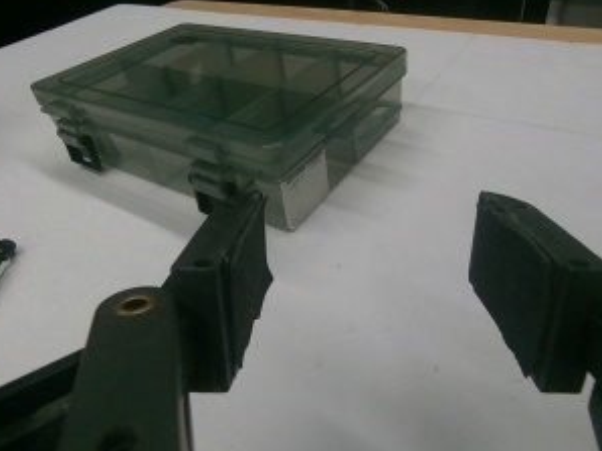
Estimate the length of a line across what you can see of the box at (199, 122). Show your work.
Physical span: about 20.4 cm
Edge pixels: (41, 105), (376, 141)
Span in pixels = sqrt((376 - 41)^2 + (141 - 105)^2) = 337 px
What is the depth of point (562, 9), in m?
1.39
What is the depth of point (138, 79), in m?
0.30
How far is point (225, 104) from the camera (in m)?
0.28
